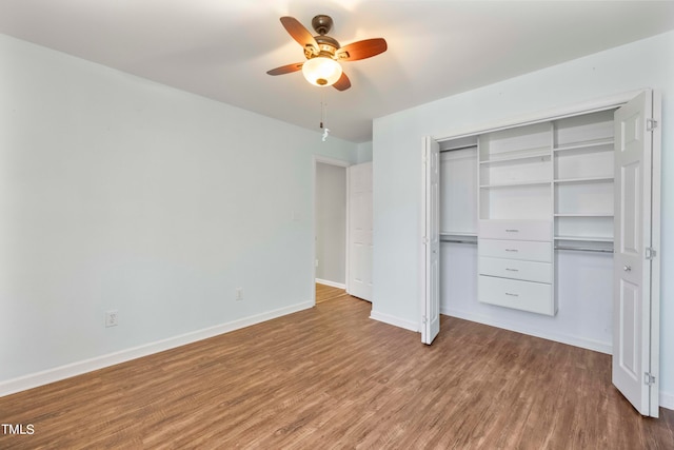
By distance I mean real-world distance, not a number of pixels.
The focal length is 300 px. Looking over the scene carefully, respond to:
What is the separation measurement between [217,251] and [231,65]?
6.07 feet

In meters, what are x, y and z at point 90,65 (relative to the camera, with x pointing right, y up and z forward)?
(-2.03, 1.31, 2.45)

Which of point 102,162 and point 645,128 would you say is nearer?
point 645,128

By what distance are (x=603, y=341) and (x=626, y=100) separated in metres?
2.16

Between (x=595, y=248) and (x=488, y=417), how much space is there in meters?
2.11

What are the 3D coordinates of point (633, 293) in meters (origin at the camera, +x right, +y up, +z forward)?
(2.02, -0.47, 2.02)

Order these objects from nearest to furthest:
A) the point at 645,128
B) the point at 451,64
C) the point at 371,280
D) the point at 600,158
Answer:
the point at 645,128
the point at 451,64
the point at 600,158
the point at 371,280

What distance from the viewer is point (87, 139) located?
2.46 metres

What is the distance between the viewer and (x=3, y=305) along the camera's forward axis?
6.94 feet

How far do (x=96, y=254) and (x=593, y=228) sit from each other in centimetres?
460

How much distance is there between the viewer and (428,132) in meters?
3.28

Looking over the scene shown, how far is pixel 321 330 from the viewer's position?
11.1 ft

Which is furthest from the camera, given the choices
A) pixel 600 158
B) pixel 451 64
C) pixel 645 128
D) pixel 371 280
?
pixel 371 280

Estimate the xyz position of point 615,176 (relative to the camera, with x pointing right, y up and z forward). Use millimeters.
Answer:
(2121, 369, 2264)

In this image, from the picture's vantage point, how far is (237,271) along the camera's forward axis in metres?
3.44

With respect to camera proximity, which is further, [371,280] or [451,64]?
[371,280]

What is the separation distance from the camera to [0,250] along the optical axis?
2.10 m

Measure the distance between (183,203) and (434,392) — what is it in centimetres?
281

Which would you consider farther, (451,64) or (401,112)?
(401,112)

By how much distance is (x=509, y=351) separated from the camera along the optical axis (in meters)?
2.86

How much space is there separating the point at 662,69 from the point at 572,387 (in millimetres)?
2360

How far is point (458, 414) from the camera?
76.6 inches

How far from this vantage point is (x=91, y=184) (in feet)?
8.13
